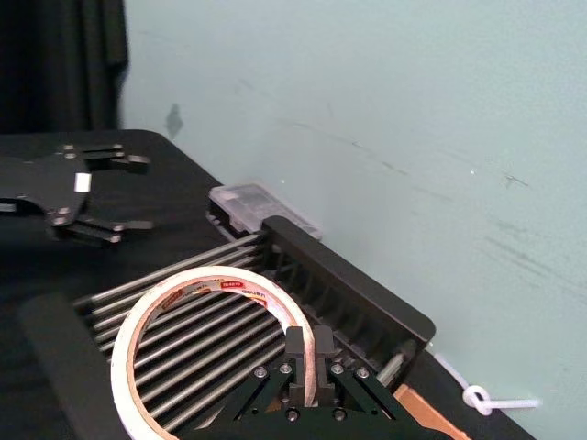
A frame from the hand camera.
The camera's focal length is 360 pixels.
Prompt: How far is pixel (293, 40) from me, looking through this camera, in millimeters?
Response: 472 mm

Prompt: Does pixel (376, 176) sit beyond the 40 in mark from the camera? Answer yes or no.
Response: No

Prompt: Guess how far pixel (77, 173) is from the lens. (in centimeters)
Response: 31.3 cm

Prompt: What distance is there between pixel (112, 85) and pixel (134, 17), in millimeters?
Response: 215 mm

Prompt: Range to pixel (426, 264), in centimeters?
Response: 40.1 cm

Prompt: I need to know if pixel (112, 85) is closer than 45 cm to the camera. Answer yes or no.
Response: No

